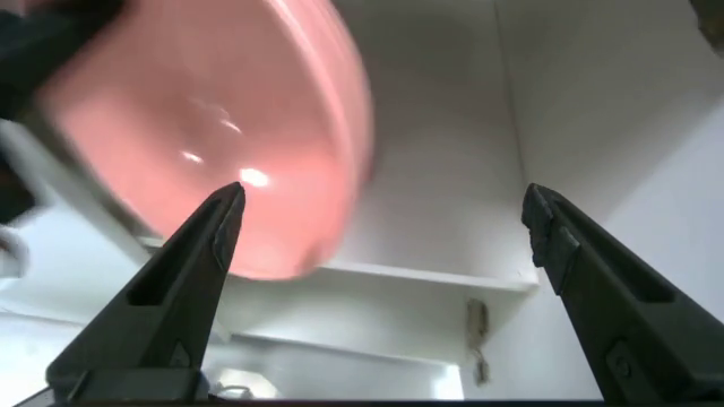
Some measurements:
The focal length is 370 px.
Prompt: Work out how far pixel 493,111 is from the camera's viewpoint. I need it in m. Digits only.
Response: 0.394

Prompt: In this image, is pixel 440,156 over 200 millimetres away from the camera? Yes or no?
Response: Yes

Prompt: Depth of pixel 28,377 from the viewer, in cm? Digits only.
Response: 65.1

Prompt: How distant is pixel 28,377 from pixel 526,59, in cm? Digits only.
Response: 93.1

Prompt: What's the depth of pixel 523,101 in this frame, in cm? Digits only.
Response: 36.4

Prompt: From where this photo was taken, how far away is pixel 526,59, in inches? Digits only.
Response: 14.3

